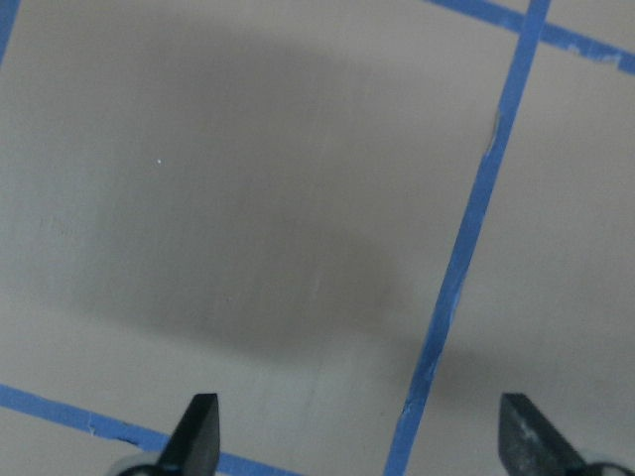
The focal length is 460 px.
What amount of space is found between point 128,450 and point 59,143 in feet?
0.503

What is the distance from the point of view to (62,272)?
22.2cm

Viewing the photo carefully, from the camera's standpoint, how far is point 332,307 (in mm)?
226

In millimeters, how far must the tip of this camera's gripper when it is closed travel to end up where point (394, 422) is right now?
80

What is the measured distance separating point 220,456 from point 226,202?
0.125 metres

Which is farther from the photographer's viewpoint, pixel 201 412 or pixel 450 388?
pixel 450 388

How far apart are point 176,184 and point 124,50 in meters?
0.070

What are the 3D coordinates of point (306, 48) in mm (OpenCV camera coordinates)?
(-8, -93, 224)

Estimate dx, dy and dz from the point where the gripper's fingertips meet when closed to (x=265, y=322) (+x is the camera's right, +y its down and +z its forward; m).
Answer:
(-0.040, -0.016, 0.065)

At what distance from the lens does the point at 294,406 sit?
0.744 ft

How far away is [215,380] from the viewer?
0.738ft

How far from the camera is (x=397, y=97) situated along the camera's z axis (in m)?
0.226

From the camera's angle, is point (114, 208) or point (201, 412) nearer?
point (201, 412)

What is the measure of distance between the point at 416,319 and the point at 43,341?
0.182 m

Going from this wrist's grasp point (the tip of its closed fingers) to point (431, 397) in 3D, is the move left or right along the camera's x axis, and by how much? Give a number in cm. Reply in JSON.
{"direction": "right", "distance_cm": 4.3}

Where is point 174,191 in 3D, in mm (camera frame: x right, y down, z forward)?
(-72, -22, 223)

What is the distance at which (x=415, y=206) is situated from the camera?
227 mm

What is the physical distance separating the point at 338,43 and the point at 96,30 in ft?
0.384

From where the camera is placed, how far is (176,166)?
0.223 meters

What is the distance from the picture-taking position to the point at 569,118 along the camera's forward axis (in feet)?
0.753

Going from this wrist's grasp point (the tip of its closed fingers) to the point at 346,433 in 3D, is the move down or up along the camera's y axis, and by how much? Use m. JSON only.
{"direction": "down", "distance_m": 0.039}

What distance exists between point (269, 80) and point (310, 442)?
179 mm

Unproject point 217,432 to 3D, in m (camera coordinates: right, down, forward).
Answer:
(-0.033, 0.062, 0.146)

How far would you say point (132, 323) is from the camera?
22.3 cm

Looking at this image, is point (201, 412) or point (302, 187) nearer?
point (201, 412)
